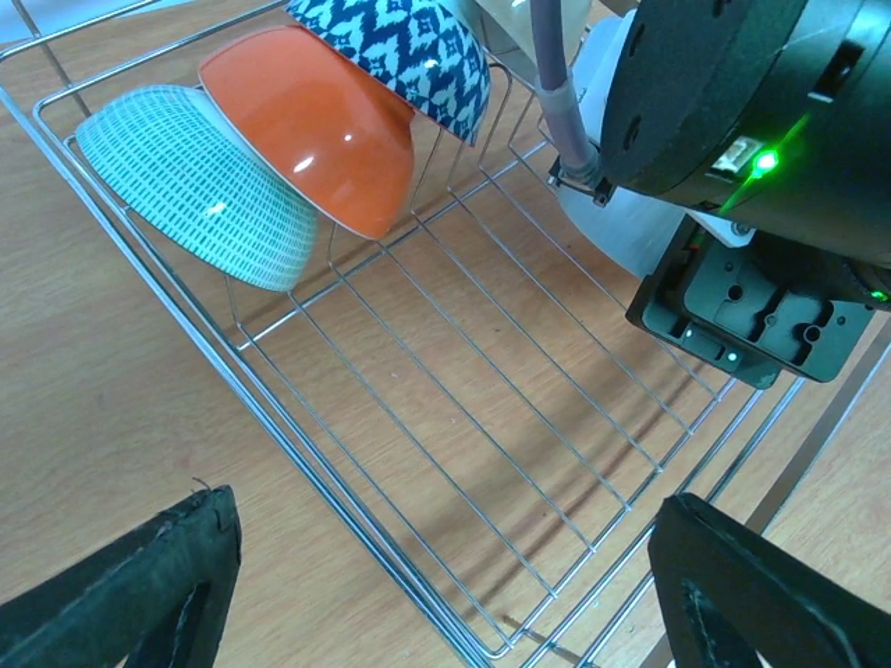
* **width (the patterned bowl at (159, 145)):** 5 centimetres
